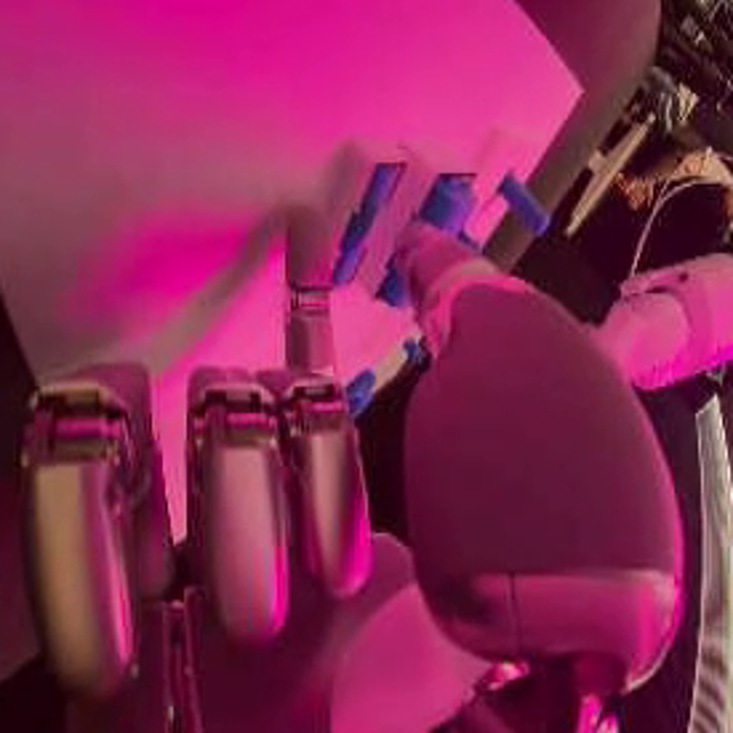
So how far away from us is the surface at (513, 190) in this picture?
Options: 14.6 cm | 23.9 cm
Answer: 23.9 cm
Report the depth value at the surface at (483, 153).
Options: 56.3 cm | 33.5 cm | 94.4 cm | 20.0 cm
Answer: 20.0 cm
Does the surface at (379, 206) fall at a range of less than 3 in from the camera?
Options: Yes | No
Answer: No
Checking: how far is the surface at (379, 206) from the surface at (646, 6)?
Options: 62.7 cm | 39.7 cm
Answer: 39.7 cm
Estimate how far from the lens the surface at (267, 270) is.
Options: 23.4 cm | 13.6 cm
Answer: 13.6 cm
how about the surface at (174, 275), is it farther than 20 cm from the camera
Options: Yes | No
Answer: No
